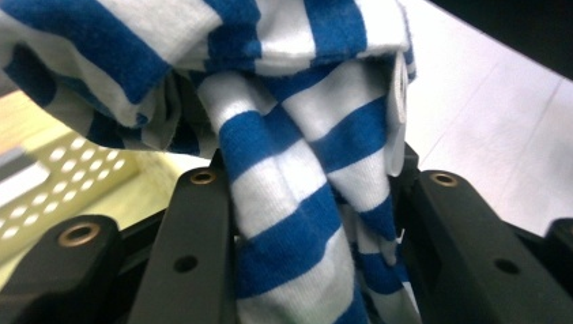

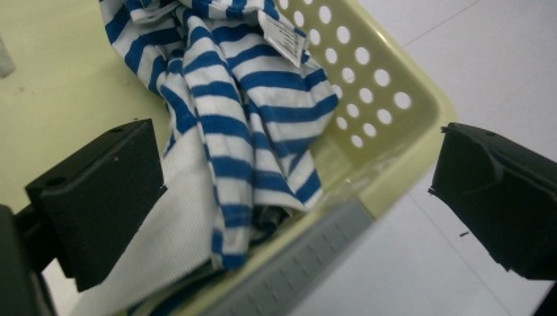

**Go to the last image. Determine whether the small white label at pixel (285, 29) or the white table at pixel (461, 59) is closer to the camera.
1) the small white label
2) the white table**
1)

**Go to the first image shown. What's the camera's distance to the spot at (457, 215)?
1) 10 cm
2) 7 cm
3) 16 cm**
2)

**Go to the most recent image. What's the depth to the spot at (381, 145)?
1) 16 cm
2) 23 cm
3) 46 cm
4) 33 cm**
1)

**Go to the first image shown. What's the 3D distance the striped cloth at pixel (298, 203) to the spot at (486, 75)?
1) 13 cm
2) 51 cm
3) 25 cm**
2)

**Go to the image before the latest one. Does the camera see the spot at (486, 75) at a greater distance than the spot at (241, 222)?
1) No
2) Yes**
2)

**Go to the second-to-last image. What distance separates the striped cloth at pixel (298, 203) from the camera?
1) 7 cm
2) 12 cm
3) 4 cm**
1)

